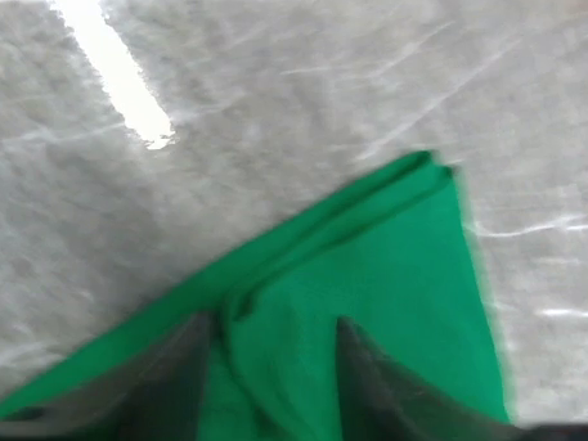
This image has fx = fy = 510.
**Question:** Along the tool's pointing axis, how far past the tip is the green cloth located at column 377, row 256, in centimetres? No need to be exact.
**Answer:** 5 cm

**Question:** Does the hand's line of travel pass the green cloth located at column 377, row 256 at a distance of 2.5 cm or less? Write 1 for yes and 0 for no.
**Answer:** 0

